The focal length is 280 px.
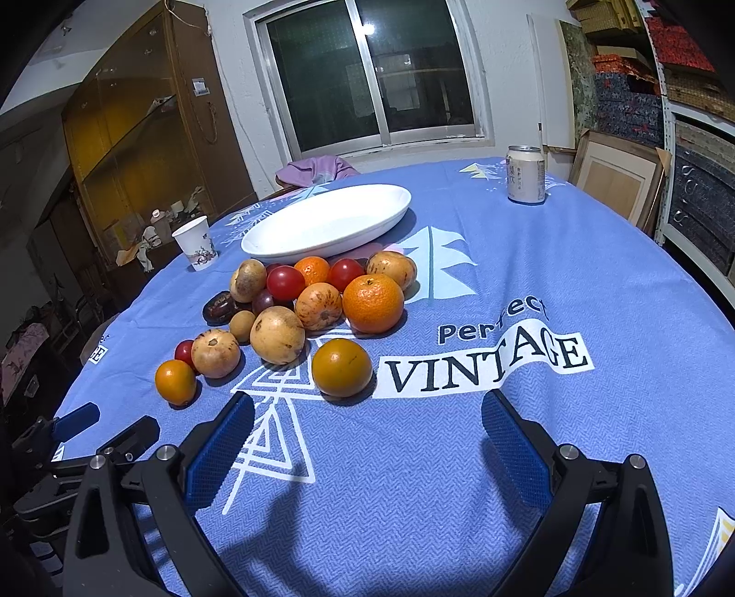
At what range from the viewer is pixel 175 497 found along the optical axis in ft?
0.150

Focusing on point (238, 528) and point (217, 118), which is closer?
point (238, 528)

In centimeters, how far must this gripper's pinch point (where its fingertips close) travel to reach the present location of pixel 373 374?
6.1

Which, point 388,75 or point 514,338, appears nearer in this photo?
point 514,338

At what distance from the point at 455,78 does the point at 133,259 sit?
205.0cm

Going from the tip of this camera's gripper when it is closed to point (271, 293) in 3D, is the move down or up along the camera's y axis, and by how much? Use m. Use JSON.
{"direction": "up", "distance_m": 0.053}

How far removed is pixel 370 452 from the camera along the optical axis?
14.2cm

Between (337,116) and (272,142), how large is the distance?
0.400 meters

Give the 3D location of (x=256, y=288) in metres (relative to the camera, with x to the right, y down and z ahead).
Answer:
(-0.105, -0.023, 0.247)

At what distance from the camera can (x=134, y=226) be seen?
1.390m

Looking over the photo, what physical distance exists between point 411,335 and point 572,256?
20.0 cm

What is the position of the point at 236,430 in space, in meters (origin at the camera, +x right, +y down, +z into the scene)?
(-0.049, 0.043, 0.089)

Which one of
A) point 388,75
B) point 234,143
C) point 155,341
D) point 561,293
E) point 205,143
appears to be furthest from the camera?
point 234,143

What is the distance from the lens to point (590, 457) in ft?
0.325

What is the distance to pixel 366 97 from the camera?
123.5 centimetres

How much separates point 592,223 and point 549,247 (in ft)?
0.367

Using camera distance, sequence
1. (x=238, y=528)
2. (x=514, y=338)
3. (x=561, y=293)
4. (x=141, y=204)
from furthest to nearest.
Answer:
(x=141, y=204) > (x=561, y=293) > (x=514, y=338) > (x=238, y=528)

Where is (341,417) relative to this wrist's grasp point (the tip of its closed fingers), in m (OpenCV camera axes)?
(-0.018, 0.027, 0.036)

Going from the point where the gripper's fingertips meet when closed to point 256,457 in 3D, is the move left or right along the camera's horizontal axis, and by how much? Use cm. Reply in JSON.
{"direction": "left", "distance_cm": 7.2}

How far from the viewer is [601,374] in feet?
0.439

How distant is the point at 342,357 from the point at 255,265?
0.143m

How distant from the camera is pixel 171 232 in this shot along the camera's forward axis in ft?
3.870

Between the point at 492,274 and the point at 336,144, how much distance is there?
1550 millimetres

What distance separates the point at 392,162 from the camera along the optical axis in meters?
1.361

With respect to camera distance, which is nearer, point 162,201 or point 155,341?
point 155,341

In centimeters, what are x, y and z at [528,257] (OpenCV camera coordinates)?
(16.5, -5.8, 25.7)

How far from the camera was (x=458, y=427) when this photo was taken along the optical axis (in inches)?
5.61
